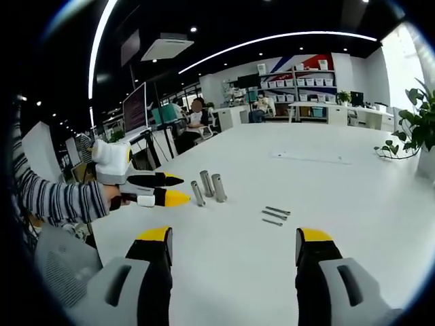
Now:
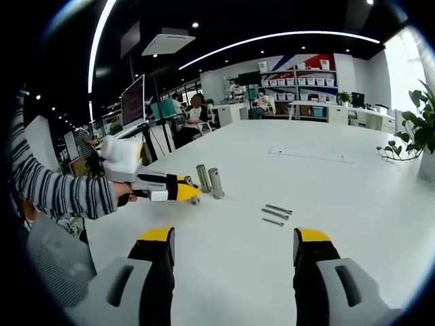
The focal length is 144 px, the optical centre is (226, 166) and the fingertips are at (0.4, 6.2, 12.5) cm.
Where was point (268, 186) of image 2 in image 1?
[267, 189]
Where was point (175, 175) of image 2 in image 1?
[181, 179]
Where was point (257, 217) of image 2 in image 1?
[257, 219]
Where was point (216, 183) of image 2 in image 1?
[219, 187]
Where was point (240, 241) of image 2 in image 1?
[241, 241]
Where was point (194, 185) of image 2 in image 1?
[198, 190]
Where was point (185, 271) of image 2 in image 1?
[186, 273]
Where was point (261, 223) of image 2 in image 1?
[261, 224]
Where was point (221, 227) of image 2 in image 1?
[224, 229]
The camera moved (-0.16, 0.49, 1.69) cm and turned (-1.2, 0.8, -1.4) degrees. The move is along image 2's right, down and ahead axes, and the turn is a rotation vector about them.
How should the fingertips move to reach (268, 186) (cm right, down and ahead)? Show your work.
In image 1: (267, 189)
Lens distortion: small
Corrected for the turn = (267, 189) rotated by (1.2, -0.8, 1.4) degrees = (264, 187)
Parallax in x = 264 − 268 = -4 px, too small to triangulate
Depth by eye ≈ 31.0 cm
Right of the camera ≈ 9.3 cm
Down from the camera ≈ 4.5 cm
Offset = (right, down, depth) − fingertips = (9.3, 4.5, 31.0) − (0.4, 6.2, 12.5) = (8.9, -1.7, 18.5) cm
Would closing now pinch that exact spot? no
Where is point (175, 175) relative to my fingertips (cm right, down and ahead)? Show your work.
In image 1: (181, 179)
Lens distortion: small
Corrected for the turn = (181, 179) rotated by (1.2, -0.8, 1.4) degrees = (179, 175)
Parallax in x = 179 − 175 = 4 px, too small to triangulate
Depth by eye ≈ 28.5 cm
Right of the camera ≈ -10.7 cm
Down from the camera ≈ 2.0 cm
Offset = (right, down, depth) − fingertips = (-10.7, 2.0, 28.5) − (0.4, 6.2, 12.5) = (-11.1, -4.2, 16.0) cm
Would closing now pinch that exact spot? no
